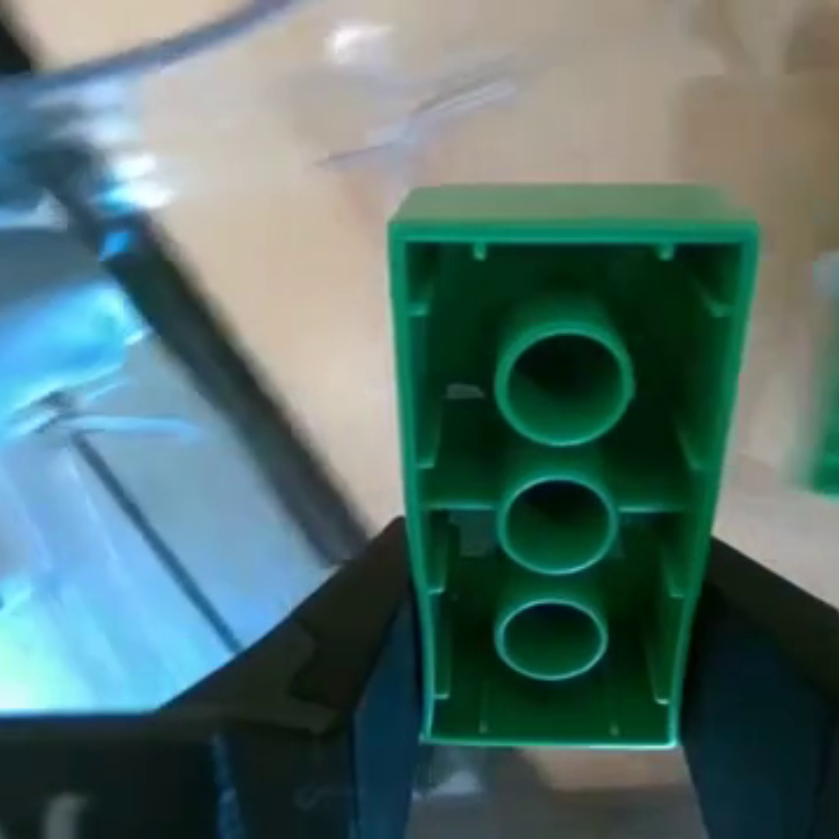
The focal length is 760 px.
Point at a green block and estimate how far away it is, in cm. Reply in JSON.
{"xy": [565, 467], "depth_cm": 7.6}
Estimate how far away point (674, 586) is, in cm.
8.2
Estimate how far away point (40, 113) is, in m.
0.23
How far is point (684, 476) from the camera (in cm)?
7.9
